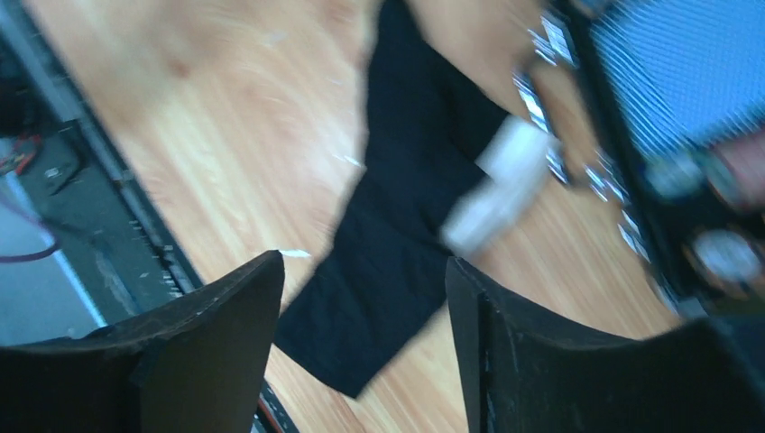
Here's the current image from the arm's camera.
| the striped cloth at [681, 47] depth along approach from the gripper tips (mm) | 150 |
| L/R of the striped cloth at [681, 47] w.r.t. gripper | right |
